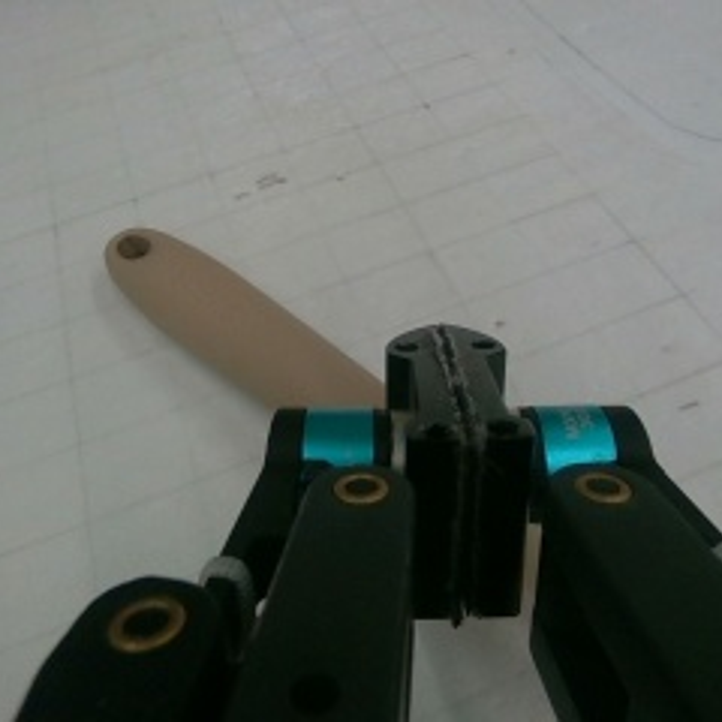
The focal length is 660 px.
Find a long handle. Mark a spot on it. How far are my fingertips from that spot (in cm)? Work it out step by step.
Where the fingertips would meet: at (424, 398), depth ≈ 11.2 cm
Long handle: at (206, 308), depth ≈ 15.3 cm
Forward = object depth - fingertip depth = 15.3 - 11.2 = 4.1 cm
Right of the fingertips ≈ -4.8 cm
Down from the fingertips ≈ -1.9 cm
Straight-line distance = √(forward² + right² + down²) = √(4.1² + (-4.8)² + (-1.9)²) = 6.6 cm
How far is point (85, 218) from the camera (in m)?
0.19
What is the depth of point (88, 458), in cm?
14.2
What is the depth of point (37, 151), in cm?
20.9
